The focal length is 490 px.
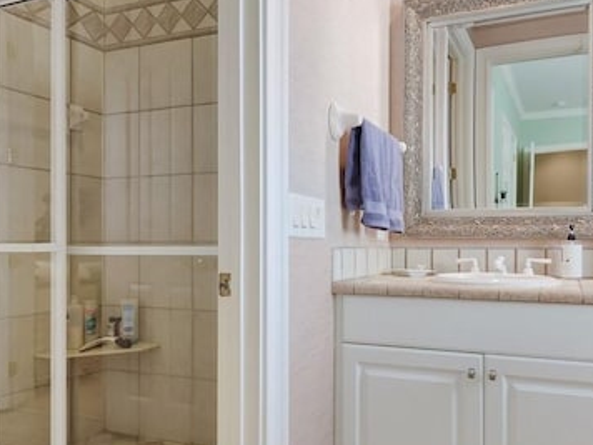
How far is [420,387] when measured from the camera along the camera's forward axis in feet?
4.27

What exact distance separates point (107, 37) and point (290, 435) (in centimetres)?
166

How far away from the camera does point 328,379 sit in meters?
1.42

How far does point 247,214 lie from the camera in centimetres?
116

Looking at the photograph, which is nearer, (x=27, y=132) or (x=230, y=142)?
(x=230, y=142)

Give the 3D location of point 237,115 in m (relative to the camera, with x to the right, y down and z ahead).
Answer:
(-0.13, -0.24, 1.19)

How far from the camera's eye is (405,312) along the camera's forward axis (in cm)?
134

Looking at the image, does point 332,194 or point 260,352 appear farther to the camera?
point 332,194

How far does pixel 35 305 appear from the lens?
1.90 metres

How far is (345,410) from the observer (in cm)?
141

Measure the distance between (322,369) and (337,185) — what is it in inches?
22.4

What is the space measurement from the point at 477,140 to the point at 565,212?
17.4 inches

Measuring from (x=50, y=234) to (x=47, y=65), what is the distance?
0.61 m

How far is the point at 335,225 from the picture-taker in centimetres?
153

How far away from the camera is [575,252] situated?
5.13 feet

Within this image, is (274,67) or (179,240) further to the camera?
(179,240)

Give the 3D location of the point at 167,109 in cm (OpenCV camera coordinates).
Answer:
(-51, -46, 219)

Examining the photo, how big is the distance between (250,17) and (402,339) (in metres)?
0.91

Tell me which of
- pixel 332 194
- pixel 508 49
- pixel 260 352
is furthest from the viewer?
pixel 508 49

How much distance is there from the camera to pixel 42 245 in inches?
71.3

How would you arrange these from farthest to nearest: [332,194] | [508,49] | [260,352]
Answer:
[508,49] > [332,194] > [260,352]

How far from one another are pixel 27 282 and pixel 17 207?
28 centimetres

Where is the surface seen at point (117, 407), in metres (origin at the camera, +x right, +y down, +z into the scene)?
(-0.72, 0.77, 2.10)
